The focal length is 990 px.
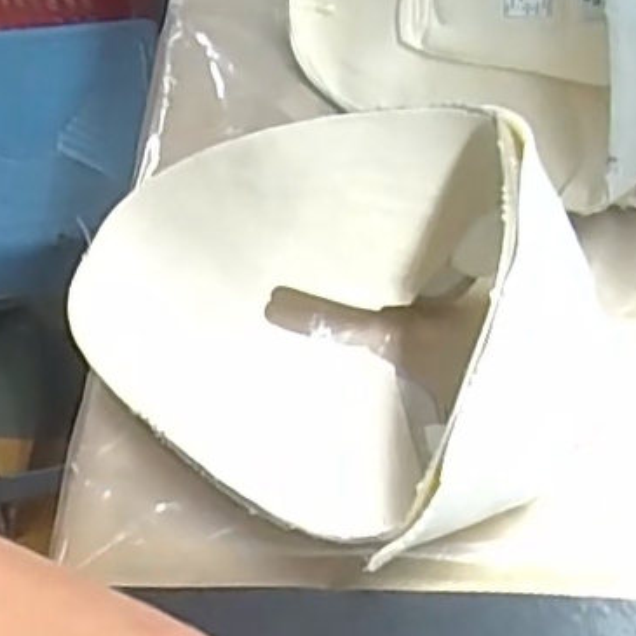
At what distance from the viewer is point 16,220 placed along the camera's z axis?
2.623 feet

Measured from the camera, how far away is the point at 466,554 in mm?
382

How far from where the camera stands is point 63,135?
33.93 inches

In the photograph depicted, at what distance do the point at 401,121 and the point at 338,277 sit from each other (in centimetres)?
7.4

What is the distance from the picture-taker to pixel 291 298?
440 mm

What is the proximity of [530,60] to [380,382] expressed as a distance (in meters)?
0.181

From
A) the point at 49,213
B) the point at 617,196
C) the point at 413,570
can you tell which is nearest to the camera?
the point at 413,570

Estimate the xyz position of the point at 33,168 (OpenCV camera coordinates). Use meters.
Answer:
(-0.241, -0.128, 0.846)

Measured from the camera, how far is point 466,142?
41.3cm

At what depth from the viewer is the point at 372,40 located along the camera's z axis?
20.51 inches

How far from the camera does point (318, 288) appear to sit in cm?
43.9

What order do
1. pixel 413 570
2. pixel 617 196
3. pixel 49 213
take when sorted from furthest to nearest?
pixel 49 213 > pixel 617 196 > pixel 413 570

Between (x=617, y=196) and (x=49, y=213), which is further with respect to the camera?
(x=49, y=213)

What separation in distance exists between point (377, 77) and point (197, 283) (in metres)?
0.160

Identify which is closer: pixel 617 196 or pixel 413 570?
pixel 413 570

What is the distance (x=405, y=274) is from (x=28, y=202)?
0.471 metres

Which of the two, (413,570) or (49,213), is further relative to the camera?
(49,213)

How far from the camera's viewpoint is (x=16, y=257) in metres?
0.792

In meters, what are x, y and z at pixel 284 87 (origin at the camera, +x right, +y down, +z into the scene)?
(-0.018, -0.125, 0.529)

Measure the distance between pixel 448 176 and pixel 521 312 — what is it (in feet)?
0.266

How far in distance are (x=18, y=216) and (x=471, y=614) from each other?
57.0 cm

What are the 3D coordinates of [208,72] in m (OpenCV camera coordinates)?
(-0.059, -0.134, 0.531)

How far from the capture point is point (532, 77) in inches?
18.75
